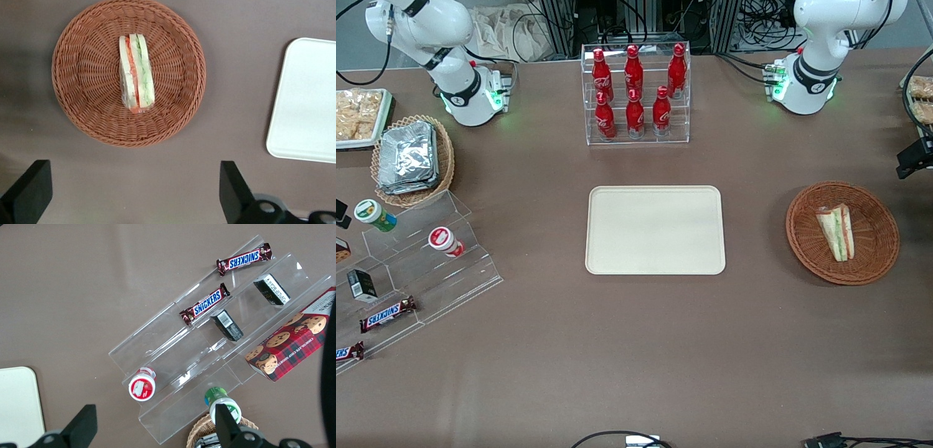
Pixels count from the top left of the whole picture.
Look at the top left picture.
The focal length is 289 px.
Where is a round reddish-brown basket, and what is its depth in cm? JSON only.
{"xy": [84, 106], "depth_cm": 58.9}
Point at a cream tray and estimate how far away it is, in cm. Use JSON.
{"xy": [335, 106], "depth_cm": 61.0}
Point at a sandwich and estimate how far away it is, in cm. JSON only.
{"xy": [135, 74], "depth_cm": 50.7}
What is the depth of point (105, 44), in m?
0.575
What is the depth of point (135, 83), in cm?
50.0
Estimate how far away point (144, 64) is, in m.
0.520
